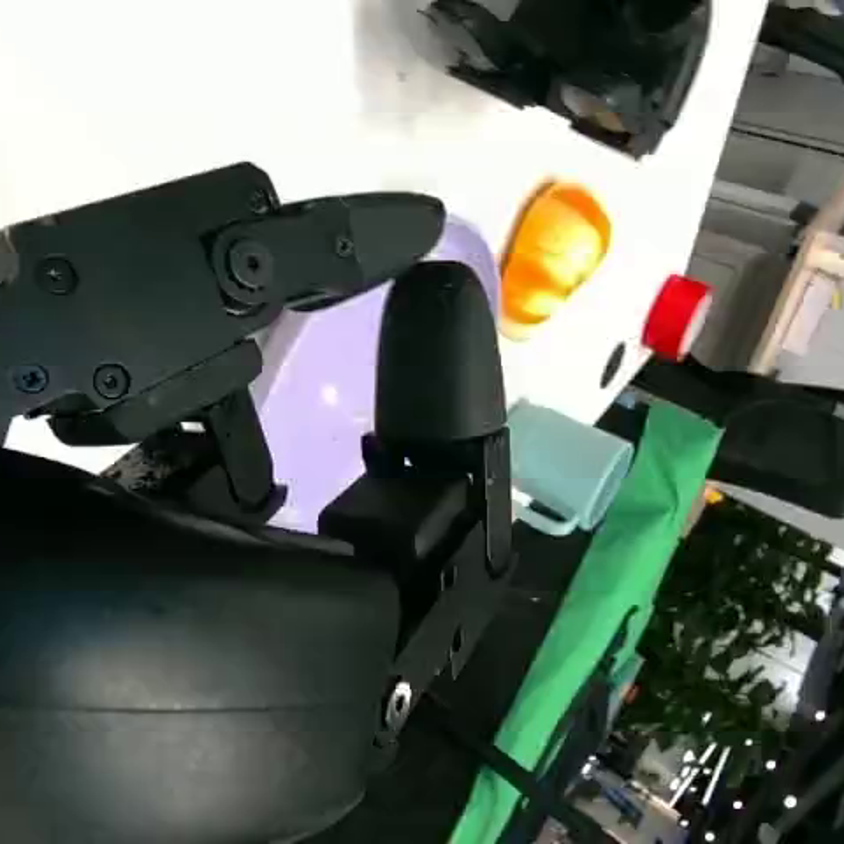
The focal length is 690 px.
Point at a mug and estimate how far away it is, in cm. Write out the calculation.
Position in the image: (568, 466)
Edges: (533, 527), (576, 422)
Size in pixels = sqrt((576 - 533)^2 + (527 - 422)^2) = 113 px
Real size: about 9.2 cm
Distance from the camera = focal length * real size / size in pixels = 690 * 9.2 / 113 = 56.2 cm
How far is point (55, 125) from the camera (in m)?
0.178
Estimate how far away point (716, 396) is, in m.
1.430
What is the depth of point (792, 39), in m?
0.979
